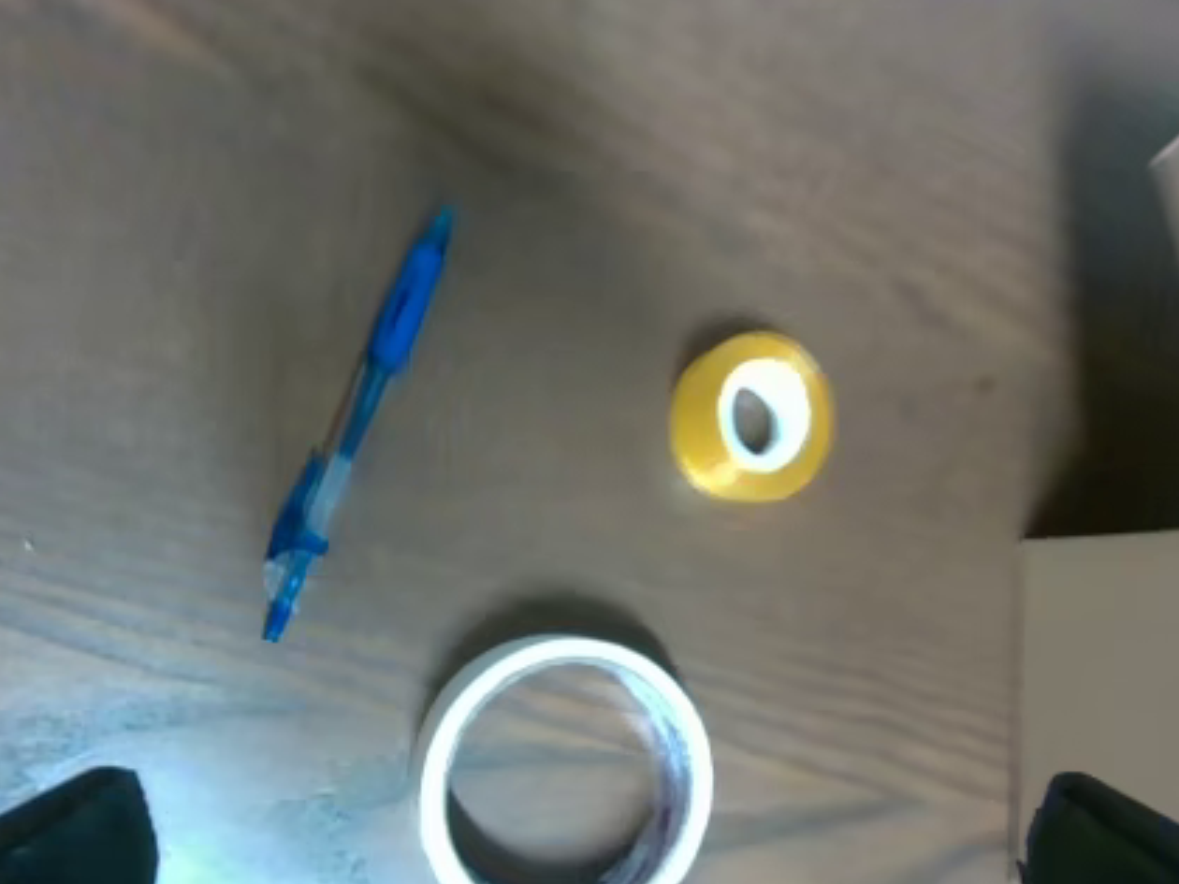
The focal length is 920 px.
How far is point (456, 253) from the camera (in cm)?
29.7
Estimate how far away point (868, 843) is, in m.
0.328
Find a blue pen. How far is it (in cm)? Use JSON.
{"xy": [298, 540], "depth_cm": 26.6}
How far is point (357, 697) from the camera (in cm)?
27.7
